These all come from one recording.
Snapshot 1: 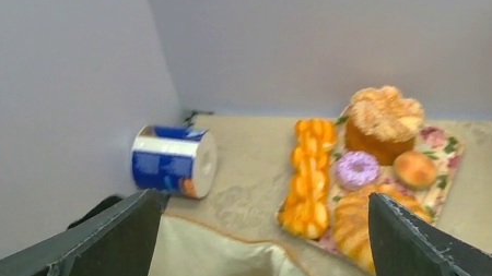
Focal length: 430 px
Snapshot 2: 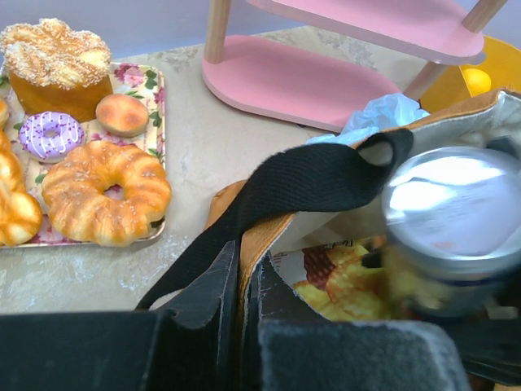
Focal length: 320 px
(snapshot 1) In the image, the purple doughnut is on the right.
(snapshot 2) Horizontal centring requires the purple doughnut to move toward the right.
